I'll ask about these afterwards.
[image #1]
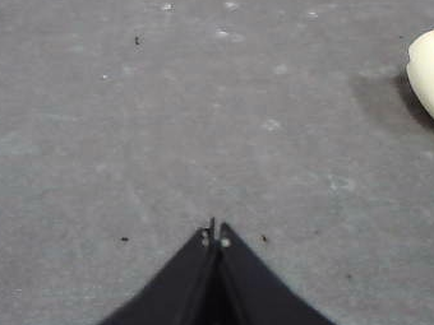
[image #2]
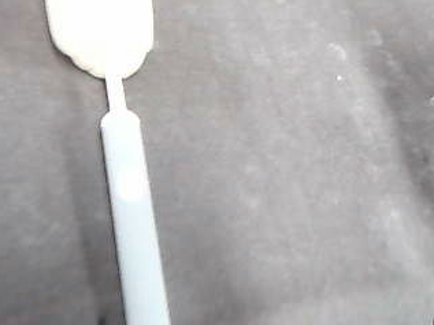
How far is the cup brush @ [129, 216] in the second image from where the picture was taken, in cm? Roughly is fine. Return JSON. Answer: {"answer_cm": 29}
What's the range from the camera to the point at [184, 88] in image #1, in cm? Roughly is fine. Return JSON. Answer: {"answer_cm": 43}
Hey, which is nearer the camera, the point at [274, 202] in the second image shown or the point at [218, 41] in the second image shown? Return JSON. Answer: {"answer": "point at [274, 202] in the second image shown"}
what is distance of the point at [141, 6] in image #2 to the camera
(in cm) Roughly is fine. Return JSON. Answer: {"answer_cm": 34}
